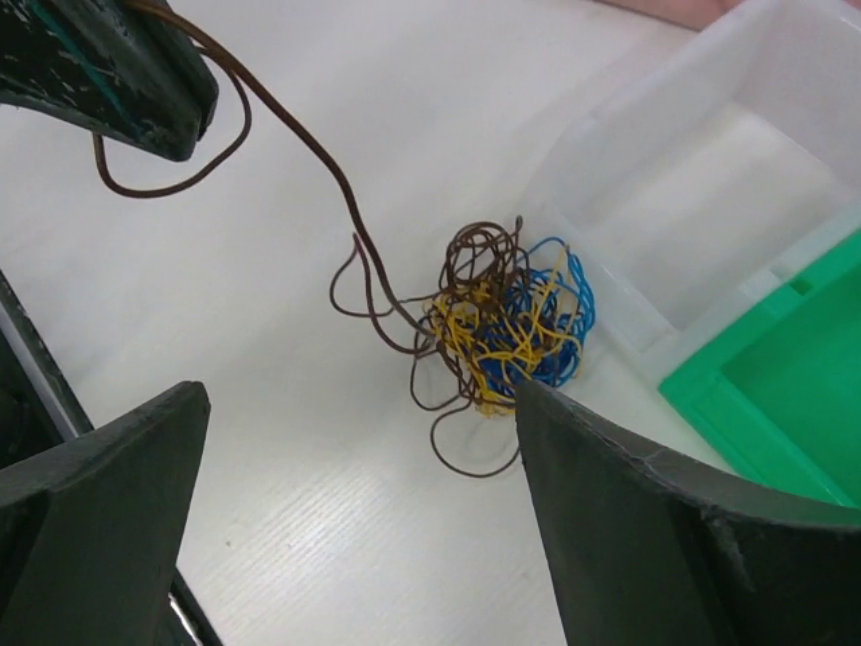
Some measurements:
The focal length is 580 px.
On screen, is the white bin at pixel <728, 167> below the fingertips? no
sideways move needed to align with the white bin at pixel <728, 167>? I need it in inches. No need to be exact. right 9 in
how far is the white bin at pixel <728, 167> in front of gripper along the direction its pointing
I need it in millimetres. approximately 209 mm
